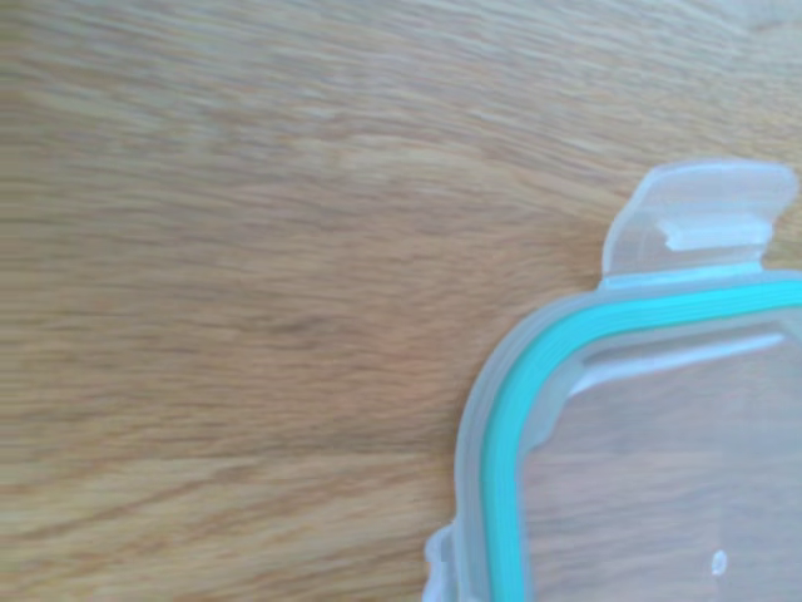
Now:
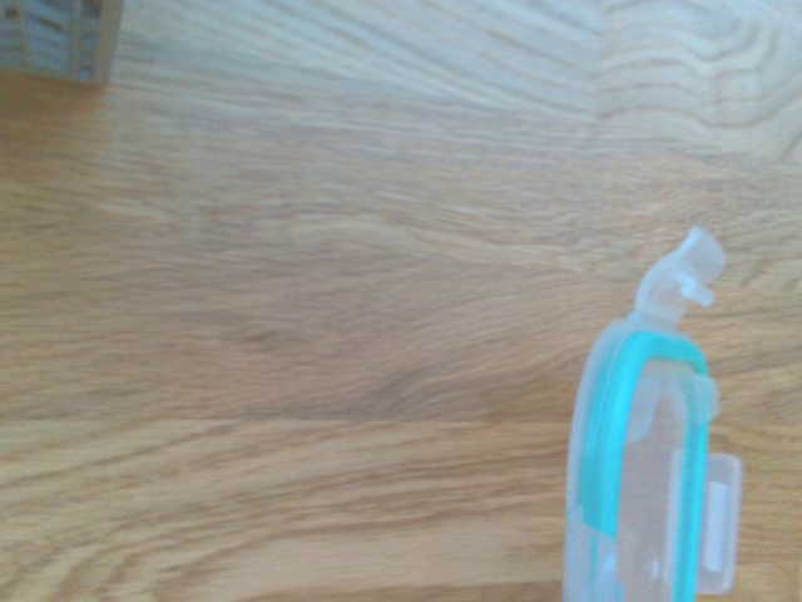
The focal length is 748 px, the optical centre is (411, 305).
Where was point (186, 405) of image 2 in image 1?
[179, 436]
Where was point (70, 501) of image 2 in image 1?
out of view
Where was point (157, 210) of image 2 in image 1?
[135, 109]
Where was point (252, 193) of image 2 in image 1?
[289, 95]
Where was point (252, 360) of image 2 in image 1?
[285, 362]
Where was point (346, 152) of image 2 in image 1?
[429, 42]
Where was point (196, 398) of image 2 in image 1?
[195, 423]
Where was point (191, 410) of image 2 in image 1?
[187, 444]
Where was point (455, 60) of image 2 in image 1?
out of view
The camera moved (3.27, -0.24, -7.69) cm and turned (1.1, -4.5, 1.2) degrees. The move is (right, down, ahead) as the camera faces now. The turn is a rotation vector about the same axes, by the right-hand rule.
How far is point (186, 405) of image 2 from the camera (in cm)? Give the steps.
Same point in image 1: (179, 436)
Lens distortion: small
With the camera's turn undone = (179, 436) rotated by (-1.1, 4.5, -1.2) degrees = (244, 452)
Disparity in x = 244 − 186 = 58 px
Pixels from centre = 244 − 411 = -167 px
Depth = (focal length × move right − pixels from centre × move ahead) ÷ disparity = (748 × 3.27 − (-167) × (-7.69)) ÷ 58 = (2445.96 − 1284.23) ÷ 58 = 1161.73 ÷ 58 = 20.0 cm
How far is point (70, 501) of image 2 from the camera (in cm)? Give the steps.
Same point in image 1: out of view, so can't triangulate
Depth ≈ 19.1 cm
